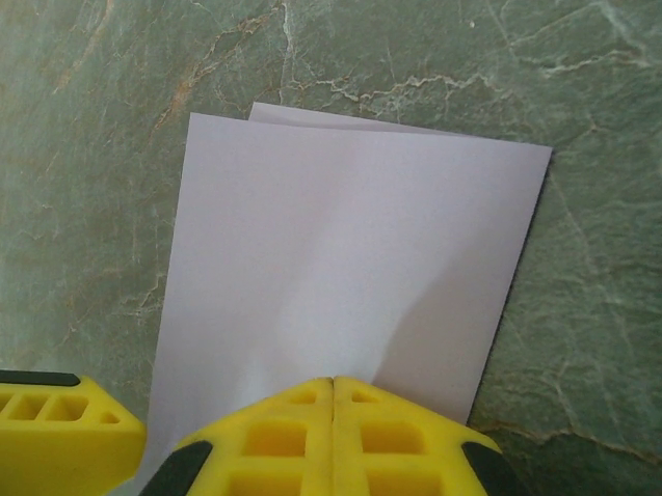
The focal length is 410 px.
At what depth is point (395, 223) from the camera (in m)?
0.09

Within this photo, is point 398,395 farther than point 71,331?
No

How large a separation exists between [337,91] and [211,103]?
0.06 m

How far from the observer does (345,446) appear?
0.06m

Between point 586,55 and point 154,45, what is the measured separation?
0.576 ft

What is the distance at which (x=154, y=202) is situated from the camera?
0.557ft

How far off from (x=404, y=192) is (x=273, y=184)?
0.04 meters

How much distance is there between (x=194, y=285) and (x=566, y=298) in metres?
0.11

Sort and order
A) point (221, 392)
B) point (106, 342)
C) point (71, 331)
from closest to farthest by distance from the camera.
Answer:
1. point (221, 392)
2. point (106, 342)
3. point (71, 331)

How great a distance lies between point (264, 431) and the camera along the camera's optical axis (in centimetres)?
7.2

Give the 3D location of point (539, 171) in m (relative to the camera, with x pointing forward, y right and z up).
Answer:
(0.072, 0.037, 0.014)

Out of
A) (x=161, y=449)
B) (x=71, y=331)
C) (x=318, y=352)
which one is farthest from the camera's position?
(x=71, y=331)

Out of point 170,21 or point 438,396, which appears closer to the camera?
point 438,396

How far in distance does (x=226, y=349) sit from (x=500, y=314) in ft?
0.27

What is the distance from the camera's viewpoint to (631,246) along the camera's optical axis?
0.204 feet

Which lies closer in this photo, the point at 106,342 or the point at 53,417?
the point at 53,417

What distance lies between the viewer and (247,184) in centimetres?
12.3

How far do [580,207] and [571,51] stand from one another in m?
0.03

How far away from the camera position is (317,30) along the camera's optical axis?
0.367ft

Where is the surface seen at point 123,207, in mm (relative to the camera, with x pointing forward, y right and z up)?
(191, -98, 19)

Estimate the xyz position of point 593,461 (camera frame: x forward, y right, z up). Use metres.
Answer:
(0.064, 0.042, -0.034)

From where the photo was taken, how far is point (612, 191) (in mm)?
64

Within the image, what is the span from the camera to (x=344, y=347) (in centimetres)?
9.5
